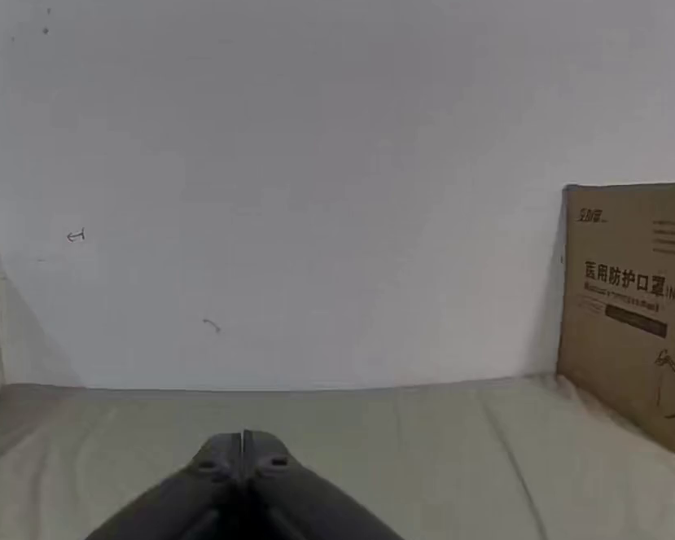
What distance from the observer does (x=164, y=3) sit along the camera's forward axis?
3.104ft

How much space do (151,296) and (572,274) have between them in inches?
42.42

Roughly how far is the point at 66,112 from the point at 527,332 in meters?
1.313

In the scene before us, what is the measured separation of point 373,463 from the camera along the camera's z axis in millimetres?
776

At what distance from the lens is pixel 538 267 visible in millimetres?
1180

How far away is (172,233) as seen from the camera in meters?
1.026

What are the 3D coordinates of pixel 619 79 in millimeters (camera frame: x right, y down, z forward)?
(856, -529, 1152)

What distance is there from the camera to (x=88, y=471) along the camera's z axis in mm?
661

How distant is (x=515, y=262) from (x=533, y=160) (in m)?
0.266

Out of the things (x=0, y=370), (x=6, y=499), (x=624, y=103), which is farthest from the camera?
(x=624, y=103)

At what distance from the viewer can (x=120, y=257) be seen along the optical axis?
1014mm

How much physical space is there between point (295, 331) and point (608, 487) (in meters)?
0.753

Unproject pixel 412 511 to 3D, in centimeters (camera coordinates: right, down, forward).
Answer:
(12.4, 35.3, 63.1)

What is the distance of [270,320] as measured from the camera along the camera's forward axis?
1.088 metres

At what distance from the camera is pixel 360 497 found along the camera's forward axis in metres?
0.666

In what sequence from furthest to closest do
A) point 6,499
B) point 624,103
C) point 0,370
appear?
point 624,103 → point 0,370 → point 6,499

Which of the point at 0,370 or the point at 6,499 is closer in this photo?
the point at 6,499

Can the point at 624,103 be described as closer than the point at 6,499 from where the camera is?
No

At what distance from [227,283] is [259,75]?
1.637ft

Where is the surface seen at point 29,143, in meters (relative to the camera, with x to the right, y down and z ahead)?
(-0.750, -0.314, 0.937)

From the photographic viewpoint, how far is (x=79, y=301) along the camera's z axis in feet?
3.316

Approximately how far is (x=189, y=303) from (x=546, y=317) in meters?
0.937
